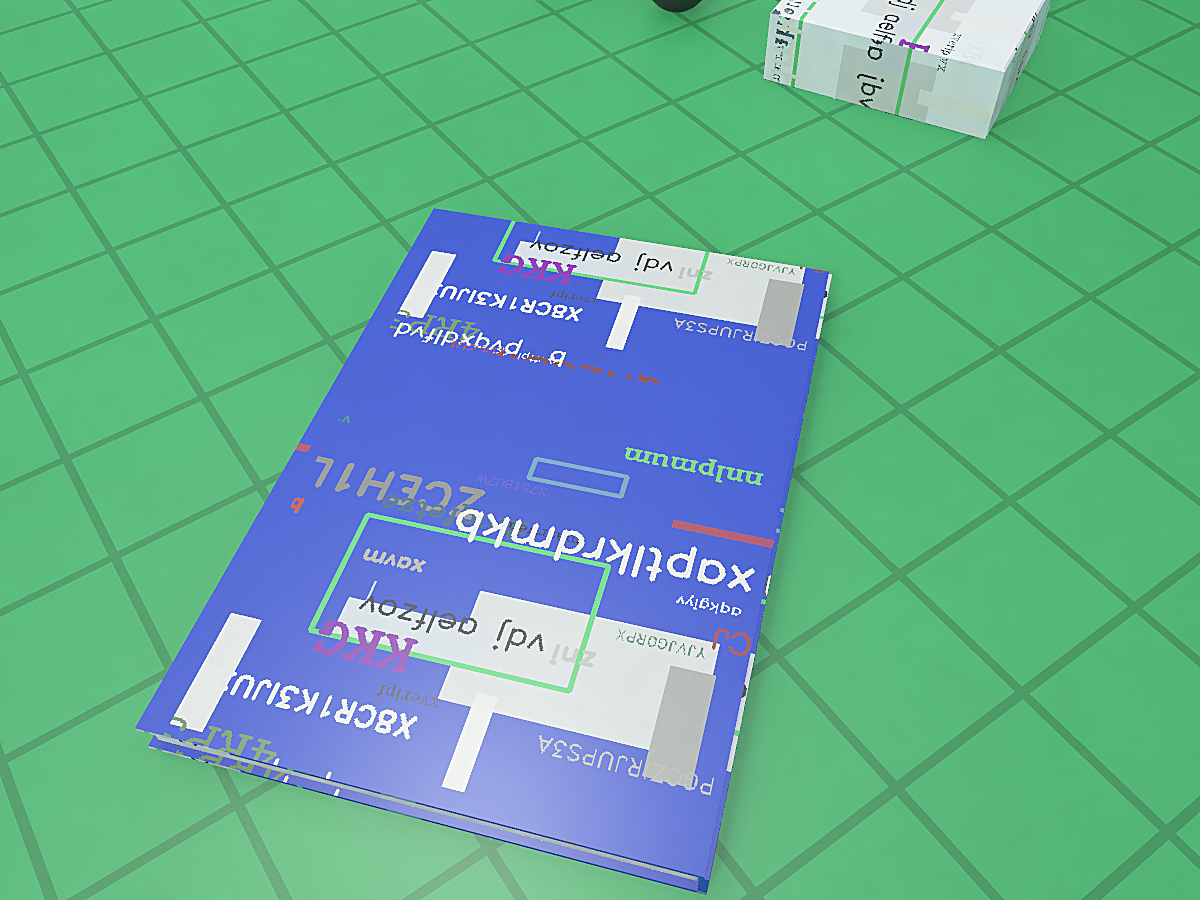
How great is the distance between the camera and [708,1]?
46.2 centimetres

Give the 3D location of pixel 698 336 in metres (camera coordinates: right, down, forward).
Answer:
(0.028, -0.033, 0.321)

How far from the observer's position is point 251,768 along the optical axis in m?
0.249

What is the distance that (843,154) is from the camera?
1.288 ft

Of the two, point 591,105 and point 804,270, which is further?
point 591,105

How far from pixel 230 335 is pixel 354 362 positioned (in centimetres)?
4.9

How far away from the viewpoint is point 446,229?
35.4cm

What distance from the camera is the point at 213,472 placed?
0.305 metres

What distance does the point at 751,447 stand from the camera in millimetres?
294

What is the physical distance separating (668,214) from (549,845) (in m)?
0.214

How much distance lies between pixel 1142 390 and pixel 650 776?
18.7cm

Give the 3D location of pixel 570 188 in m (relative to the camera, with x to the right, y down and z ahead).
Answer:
(-0.010, -0.089, 0.383)

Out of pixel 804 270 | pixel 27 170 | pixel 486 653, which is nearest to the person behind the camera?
pixel 486 653

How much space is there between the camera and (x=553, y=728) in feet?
0.801

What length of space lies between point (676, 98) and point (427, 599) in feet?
0.771

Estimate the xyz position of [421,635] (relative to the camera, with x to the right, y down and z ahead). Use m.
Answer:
(-0.041, 0.043, 0.260)

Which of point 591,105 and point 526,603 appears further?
point 591,105

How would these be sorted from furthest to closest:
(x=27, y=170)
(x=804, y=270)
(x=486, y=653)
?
(x=27, y=170)
(x=804, y=270)
(x=486, y=653)

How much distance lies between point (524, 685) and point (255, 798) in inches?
2.50

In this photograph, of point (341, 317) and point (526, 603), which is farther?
point (341, 317)

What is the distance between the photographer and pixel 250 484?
302mm

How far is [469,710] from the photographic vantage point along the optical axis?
24.7 cm

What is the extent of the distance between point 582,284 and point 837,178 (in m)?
0.108
